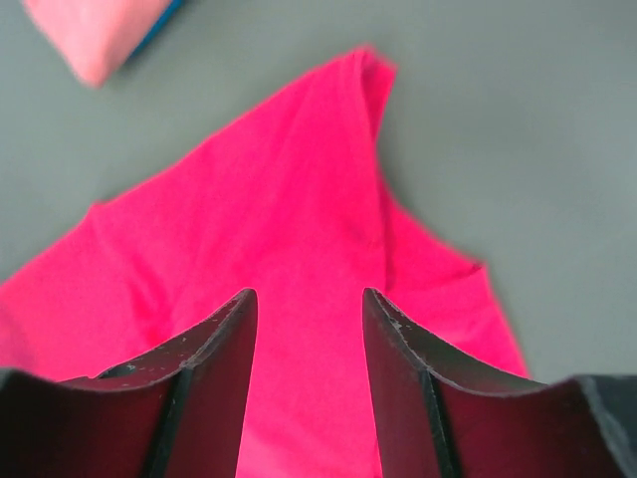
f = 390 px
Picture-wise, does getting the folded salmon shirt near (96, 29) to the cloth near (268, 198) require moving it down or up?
Down.

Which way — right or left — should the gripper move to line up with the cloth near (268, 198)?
Left.

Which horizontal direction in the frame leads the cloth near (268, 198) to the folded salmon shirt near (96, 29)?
Left.

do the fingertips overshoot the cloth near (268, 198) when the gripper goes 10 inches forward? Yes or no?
Yes.

